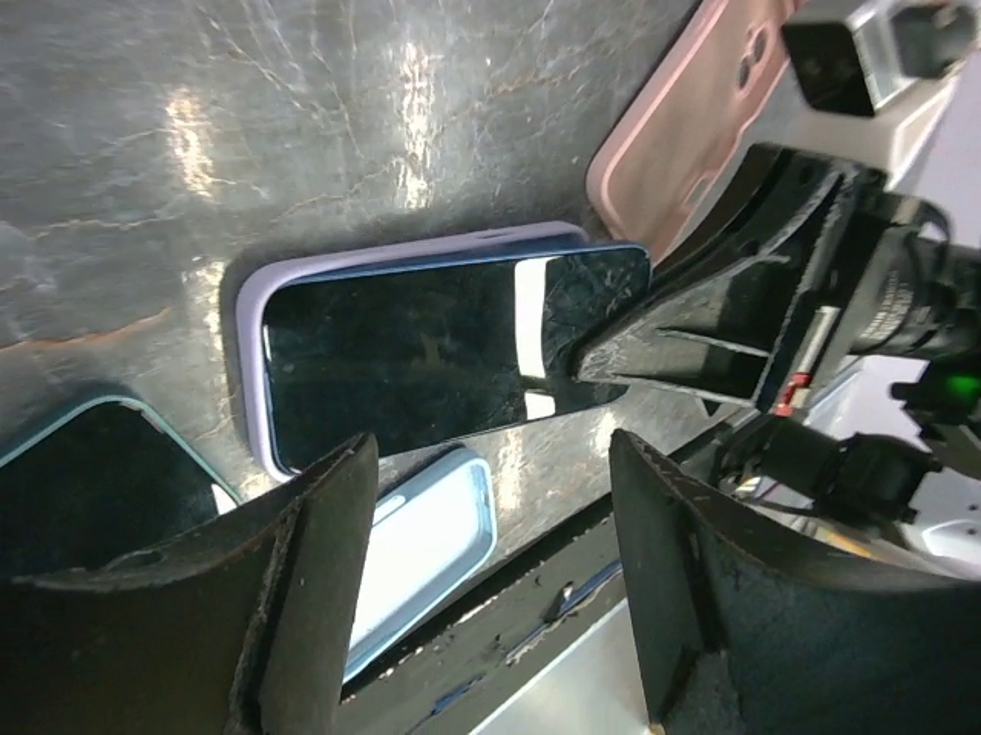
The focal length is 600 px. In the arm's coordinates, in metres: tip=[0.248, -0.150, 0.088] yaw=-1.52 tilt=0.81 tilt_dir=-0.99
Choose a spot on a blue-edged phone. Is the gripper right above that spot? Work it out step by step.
Blue-edged phone: pixel (103, 483)
Spot straight below the gripper: (355, 357)
Gap right in the image ≈ -0.075 m
Gap up in the image ≈ -0.016 m
Image right, in the arm's axes = (cos(yaw), sin(yaw)) = (cos(-1.52), sin(-1.52)) = (0.051, -0.999)
Image up, in the arm's axes = (-sin(yaw), cos(yaw)) = (0.999, 0.051)
Move = gap right · image right + gap up · image up = -0.075 · (0.051, -0.999) + (-0.016) · (0.999, 0.051) = (-0.020, 0.074) m
New position = tip + move = (0.248, -0.150) + (-0.020, 0.074) = (0.228, -0.076) m
Distance to move = √((-0.020)² + 0.074²) = 0.077 m
Lined up (within 0.02 m)? 0.077 ≥ 0.02, so no
